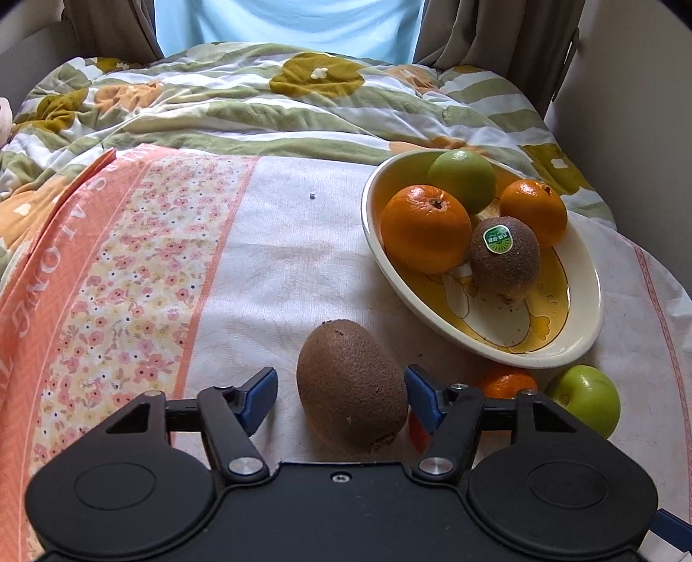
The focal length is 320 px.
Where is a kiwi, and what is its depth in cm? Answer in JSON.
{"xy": [351, 389], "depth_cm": 12.4}
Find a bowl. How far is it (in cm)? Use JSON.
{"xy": [553, 327], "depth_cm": 20.0}
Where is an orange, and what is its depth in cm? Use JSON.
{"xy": [424, 225], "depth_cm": 18.0}
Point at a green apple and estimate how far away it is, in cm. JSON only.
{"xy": [582, 389], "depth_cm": 13.7}
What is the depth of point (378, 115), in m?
0.66
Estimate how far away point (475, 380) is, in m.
0.18
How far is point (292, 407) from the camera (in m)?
0.16
